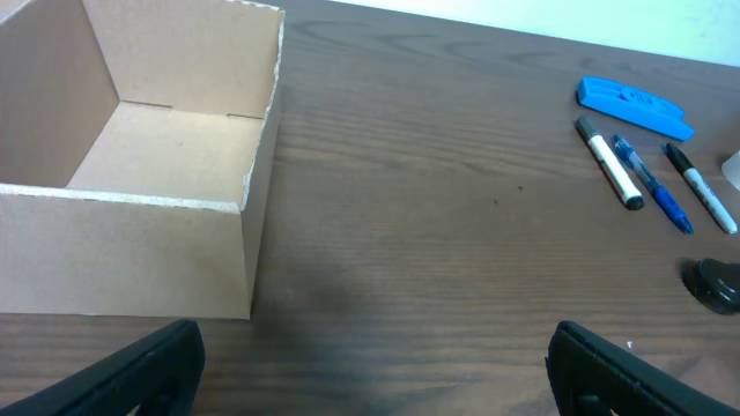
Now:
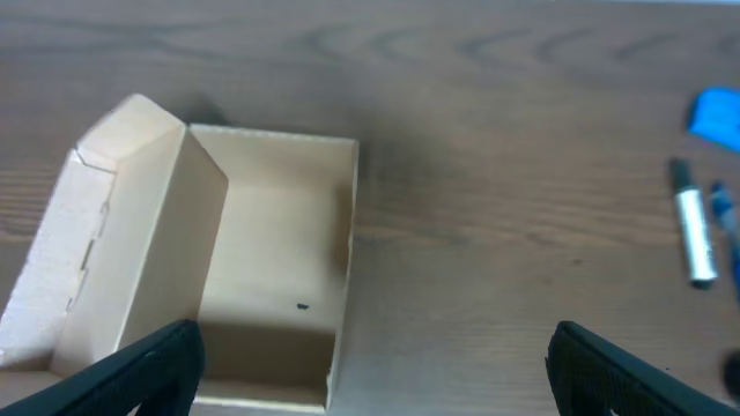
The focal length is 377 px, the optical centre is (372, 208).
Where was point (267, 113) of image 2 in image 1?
hidden
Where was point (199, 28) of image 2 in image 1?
out of view
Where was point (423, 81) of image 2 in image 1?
[345, 54]
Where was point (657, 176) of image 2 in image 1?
[566, 131]
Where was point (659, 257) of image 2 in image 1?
[590, 186]
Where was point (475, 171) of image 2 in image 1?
[404, 116]
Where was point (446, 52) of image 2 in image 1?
[364, 40]
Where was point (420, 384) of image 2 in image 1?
[369, 303]
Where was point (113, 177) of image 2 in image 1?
out of view
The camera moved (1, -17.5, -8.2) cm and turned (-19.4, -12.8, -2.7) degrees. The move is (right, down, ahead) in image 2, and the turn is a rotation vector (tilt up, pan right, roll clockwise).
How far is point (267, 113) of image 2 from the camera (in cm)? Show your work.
Same point in image 1: hidden, so can't triangulate
Estimated depth ~ 41.5 cm
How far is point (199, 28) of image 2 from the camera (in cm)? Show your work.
Same point in image 1: out of view, so can't triangulate
Estimated depth ~ 45.4 cm
